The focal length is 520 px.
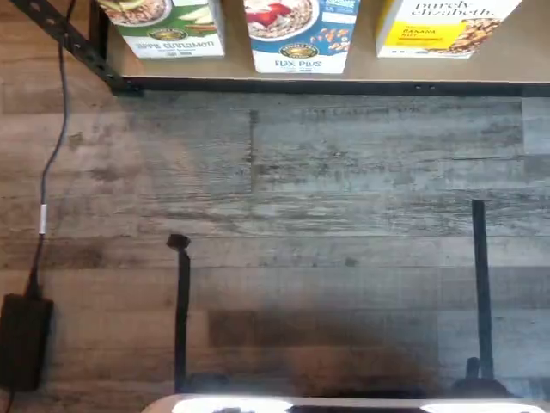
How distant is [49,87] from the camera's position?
0.835 metres

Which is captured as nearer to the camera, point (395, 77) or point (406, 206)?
point (395, 77)

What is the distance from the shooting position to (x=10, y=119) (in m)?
0.834

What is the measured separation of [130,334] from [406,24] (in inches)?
23.37

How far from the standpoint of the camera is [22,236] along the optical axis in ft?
2.699

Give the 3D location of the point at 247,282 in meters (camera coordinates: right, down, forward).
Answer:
(-0.055, 0.104, 0.806)

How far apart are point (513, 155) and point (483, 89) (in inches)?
4.53

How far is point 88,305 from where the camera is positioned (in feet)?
2.671

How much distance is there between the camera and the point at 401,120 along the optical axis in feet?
2.659

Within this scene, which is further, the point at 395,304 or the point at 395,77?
the point at 395,304

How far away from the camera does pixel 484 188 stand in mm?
800

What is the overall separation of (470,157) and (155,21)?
0.498 meters

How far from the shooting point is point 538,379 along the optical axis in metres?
0.781

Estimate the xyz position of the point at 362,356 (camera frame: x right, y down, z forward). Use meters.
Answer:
(0.122, 0.214, 0.792)

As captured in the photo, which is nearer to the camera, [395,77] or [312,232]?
[395,77]

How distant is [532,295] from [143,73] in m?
0.664

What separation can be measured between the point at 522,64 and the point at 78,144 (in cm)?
67.6

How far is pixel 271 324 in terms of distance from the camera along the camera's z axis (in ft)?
2.627

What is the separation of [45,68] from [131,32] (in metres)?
0.262

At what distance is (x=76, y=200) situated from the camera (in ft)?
2.700

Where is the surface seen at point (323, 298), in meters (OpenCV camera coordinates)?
(0.064, 0.128, 0.800)
